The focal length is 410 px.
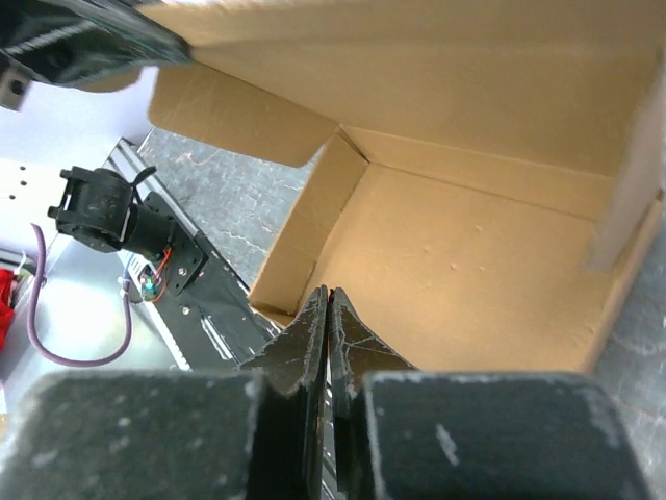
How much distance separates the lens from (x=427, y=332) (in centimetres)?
34.0

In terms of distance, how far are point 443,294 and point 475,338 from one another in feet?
0.14

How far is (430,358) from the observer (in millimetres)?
332

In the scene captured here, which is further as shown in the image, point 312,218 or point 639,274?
point 312,218

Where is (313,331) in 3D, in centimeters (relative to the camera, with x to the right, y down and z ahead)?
(-0.5, 2.0, 10.0)

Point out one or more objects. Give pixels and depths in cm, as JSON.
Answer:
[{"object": "paper box", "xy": [468, 261], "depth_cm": 33.9}]

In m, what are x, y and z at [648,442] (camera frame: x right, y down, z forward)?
(0.193, 0.117, 0.246)

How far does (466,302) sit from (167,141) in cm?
55.7

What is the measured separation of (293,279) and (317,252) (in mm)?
37

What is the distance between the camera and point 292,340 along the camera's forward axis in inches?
3.74

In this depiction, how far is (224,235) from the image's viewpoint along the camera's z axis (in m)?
0.52

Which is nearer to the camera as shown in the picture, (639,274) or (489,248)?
(639,274)

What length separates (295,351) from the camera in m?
0.09

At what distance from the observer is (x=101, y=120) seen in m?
0.72

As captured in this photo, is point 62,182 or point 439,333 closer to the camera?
point 439,333

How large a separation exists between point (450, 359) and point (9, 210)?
1.530 feet

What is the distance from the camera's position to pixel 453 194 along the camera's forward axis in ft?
1.19

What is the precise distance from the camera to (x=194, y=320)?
492mm
